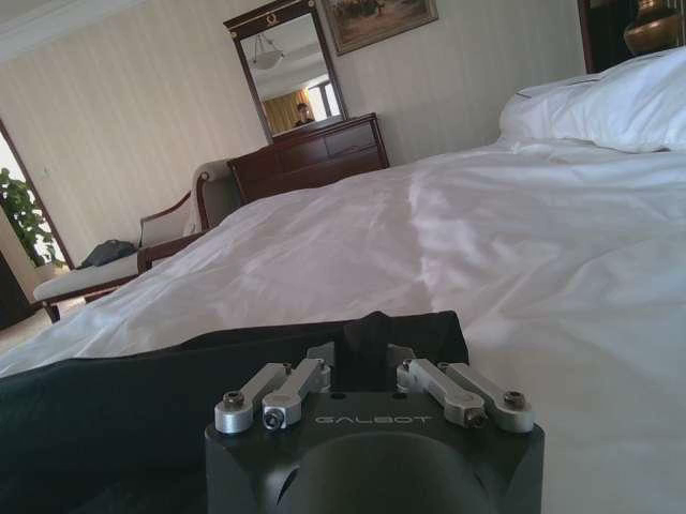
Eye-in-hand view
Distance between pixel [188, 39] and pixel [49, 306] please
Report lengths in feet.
Close to 8.2 feet.

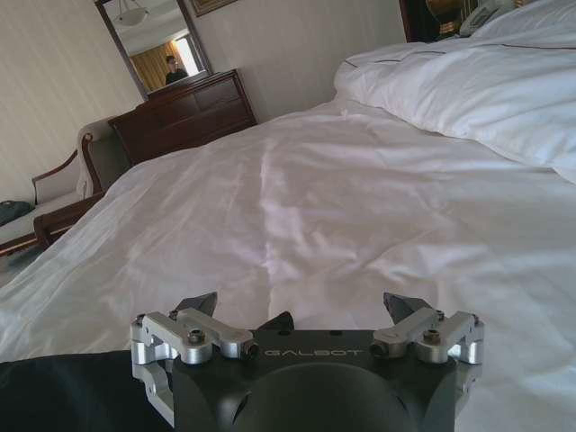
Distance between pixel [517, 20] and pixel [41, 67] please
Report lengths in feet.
Close to 11.9 feet.

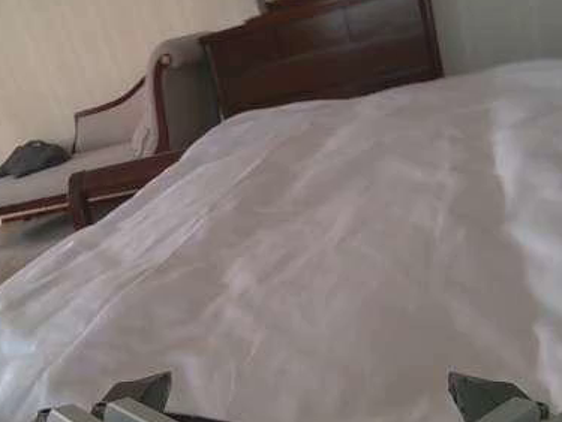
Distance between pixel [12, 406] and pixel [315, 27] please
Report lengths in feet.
Close to 8.8 feet.

